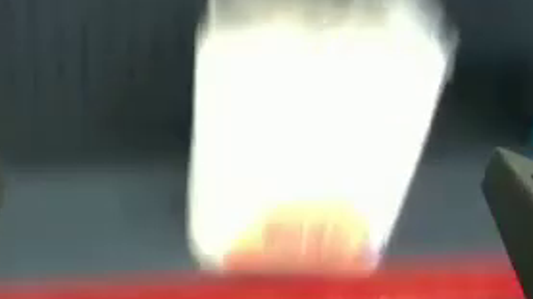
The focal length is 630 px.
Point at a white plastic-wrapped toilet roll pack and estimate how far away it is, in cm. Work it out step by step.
Location: (322, 49)
Endpoints: (195, 100), (432, 112)
Span in the image = sqrt((432 - 195)^2 + (112 - 100)^2) = 237 px
Actual span: about 14.9 cm
Distance = focal length * actual span / span in the image = 630 * 14.9 / 237 = 39.6 cm
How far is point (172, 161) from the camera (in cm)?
57.2
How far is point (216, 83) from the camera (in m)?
0.388
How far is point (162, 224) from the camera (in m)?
0.496
